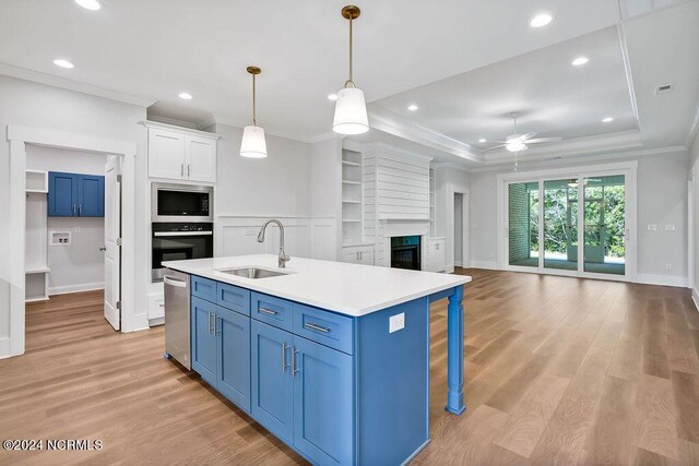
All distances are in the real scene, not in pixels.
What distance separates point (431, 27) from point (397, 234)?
14.0 ft

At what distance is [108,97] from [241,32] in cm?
211

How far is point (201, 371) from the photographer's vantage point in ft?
8.44

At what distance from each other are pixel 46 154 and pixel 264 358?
20.3 feet

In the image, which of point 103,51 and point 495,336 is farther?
point 495,336

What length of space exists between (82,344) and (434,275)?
143 inches

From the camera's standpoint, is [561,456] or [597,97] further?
[597,97]

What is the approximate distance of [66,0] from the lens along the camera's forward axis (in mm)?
2260

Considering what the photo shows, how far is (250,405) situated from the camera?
205 cm

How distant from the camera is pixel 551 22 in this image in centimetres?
244

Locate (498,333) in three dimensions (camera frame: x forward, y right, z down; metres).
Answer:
(3.76, 1.65, 1.11)

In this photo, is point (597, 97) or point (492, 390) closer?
point (492, 390)

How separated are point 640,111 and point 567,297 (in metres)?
2.82

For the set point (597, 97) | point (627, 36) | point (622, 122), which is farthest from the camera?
point (622, 122)

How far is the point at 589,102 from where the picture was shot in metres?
4.72

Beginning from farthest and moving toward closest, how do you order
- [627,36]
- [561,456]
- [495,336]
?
[495,336], [627,36], [561,456]

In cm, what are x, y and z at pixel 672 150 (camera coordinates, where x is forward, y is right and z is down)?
(642, 608, -156)

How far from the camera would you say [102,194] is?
605 centimetres

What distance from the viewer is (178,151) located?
4242 millimetres

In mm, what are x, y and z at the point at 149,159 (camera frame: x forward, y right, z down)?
(4016, -2363, -863)

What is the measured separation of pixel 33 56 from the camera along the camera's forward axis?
2971 mm

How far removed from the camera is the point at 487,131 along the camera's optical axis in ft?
20.3

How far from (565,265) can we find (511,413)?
6.85 m
